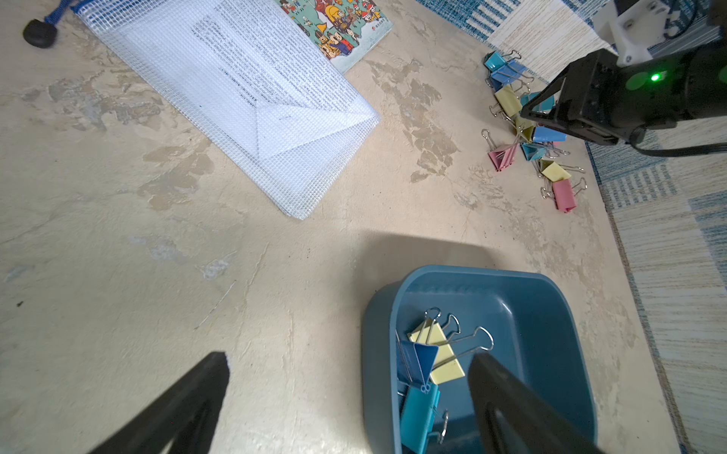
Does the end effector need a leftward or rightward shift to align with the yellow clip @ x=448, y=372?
Right.
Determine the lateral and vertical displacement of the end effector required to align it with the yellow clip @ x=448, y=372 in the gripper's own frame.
89 mm to the right / 140 mm down.
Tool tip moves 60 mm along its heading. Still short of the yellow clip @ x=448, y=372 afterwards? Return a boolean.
True
